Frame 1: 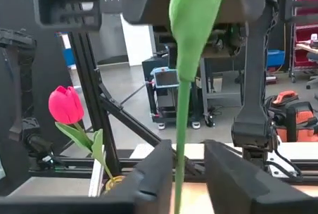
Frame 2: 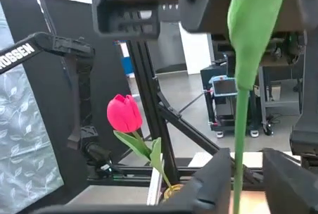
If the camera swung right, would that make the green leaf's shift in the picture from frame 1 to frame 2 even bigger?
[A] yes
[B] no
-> B
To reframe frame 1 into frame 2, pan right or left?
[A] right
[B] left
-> B
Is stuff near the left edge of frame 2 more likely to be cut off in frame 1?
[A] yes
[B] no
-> A
